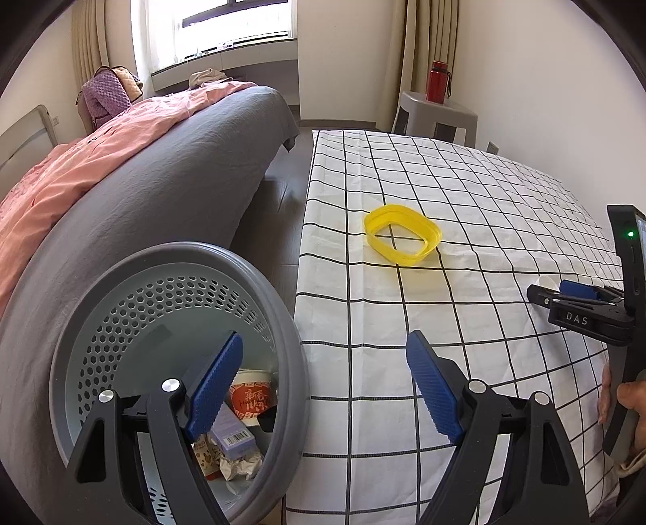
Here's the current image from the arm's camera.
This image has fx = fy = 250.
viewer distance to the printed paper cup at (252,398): 30.7 centimetres
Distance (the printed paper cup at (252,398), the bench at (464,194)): 42.0 centimetres
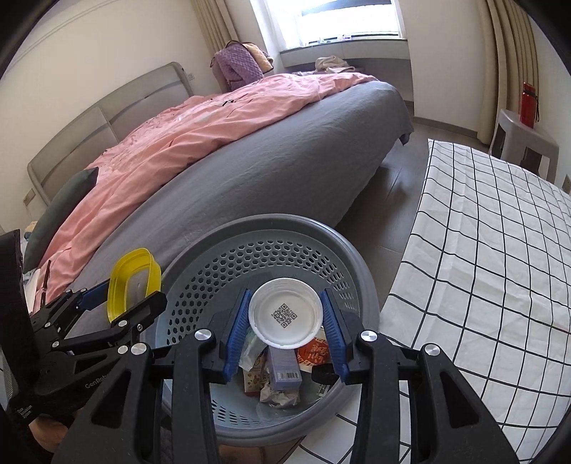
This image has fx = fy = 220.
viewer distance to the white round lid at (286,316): 12.1 centimetres
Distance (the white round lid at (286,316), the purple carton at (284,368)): 24.8 centimetres
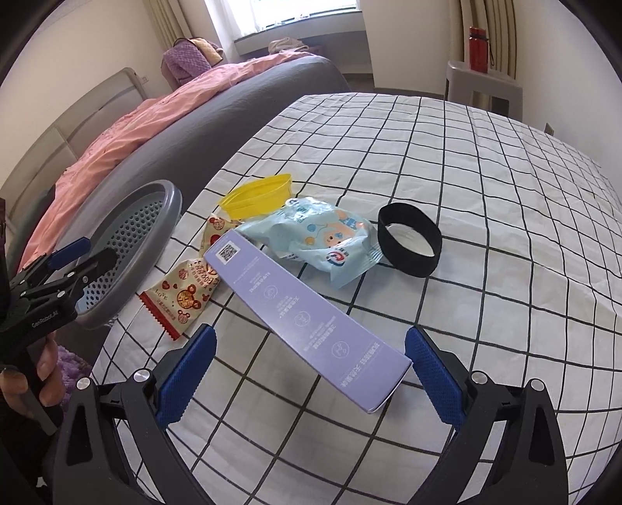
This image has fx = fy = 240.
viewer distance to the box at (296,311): 11.9 centimetres
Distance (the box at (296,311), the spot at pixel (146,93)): 276.1 centimetres
